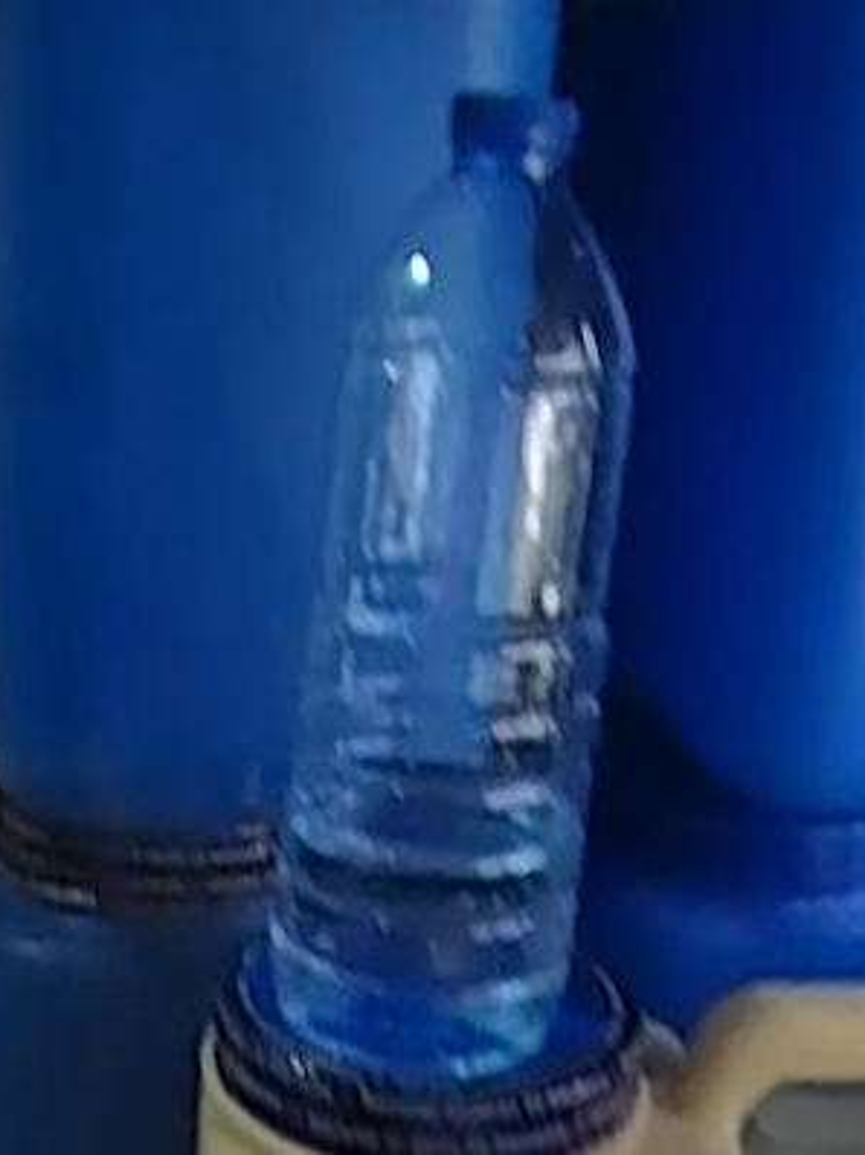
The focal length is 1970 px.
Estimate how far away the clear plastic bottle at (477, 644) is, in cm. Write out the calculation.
Opposite edges: (508, 93), (402, 1076)
Actual size ≈ 25.9 cm
Size in pixels = √((508 − 402)² + (1076 − 93)²) = 989 px
Distance from the camera = focal length × actual size / size in pixels = 1970 × 25.9 / 989 = 51.6 cm
